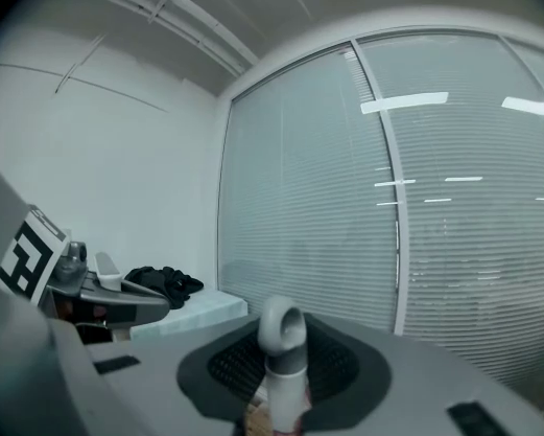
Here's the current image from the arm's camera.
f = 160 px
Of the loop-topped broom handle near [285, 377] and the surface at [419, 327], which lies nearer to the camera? The loop-topped broom handle near [285, 377].
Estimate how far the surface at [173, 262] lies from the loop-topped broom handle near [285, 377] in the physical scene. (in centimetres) About 128.3 centimetres.
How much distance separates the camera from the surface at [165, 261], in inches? About 40.8 inches.
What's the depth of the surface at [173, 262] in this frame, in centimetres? About 108.2 centimetres.
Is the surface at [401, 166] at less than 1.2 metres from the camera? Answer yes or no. Yes.
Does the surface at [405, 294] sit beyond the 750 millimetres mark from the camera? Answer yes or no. No.
